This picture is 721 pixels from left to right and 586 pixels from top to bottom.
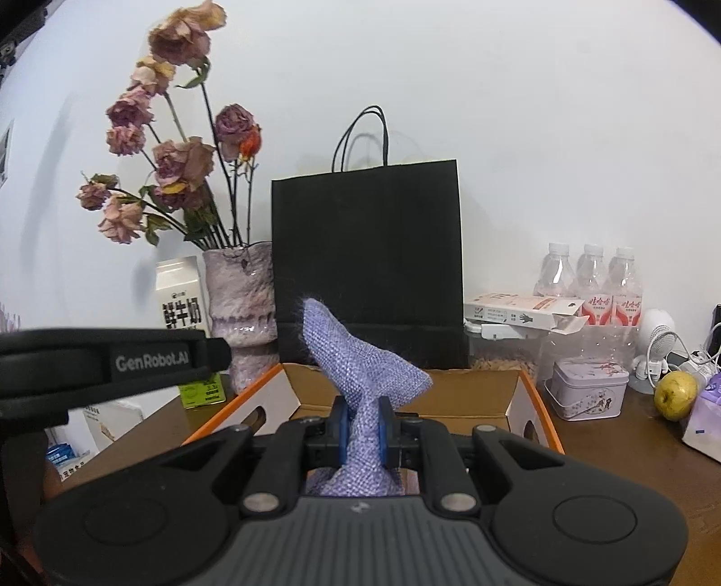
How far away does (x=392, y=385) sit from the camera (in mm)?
138

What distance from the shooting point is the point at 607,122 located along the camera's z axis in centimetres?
35.4

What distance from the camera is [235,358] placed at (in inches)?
19.28

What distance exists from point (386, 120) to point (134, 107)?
14.34 inches

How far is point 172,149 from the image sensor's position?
1.022 feet

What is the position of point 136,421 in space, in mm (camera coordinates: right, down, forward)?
(-644, 275, 774)

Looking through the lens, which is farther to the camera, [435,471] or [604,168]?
[604,168]

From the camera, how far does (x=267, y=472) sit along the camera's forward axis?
0.218 feet

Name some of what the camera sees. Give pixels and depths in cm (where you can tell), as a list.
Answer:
- yellow-green apple (676, 396)
- small tin (588, 394): 35.2 cm
- purple woven cloth pouch (360, 360): 14.3 cm
- flat white carton (513, 311): 36.8 cm

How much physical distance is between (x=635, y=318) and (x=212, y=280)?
63.6 centimetres

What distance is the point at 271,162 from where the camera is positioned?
50.7cm

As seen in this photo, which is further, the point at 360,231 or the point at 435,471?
the point at 360,231

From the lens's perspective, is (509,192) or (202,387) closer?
(509,192)

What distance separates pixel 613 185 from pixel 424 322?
38.9cm

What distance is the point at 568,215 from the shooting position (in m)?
0.421

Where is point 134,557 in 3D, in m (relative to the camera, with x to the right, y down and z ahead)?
(-0.035, 0.036, 0.033)

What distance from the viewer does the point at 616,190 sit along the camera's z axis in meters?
0.385

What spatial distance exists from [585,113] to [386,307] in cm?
45.3
